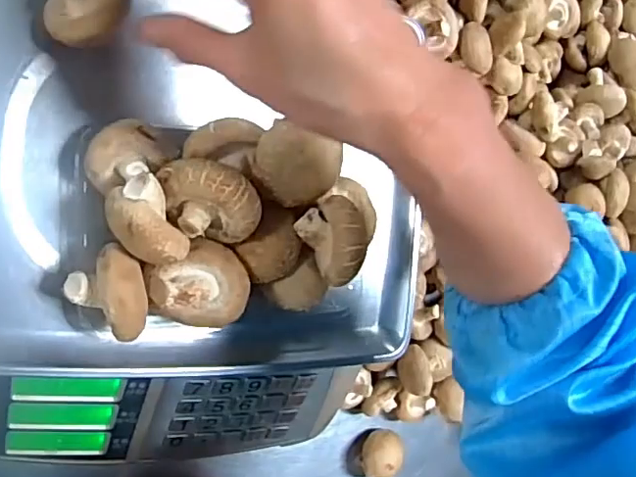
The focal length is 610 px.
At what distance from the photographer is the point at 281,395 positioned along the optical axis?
17.14 inches

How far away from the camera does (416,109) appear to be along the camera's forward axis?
8.70 inches

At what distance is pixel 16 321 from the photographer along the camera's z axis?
294 millimetres

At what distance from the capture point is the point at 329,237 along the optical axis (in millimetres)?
324

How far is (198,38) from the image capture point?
0.770 feet

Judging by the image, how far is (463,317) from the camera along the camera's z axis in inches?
11.10

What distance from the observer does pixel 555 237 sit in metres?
0.259

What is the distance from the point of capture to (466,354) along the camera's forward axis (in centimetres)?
27.3

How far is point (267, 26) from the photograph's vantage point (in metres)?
0.214
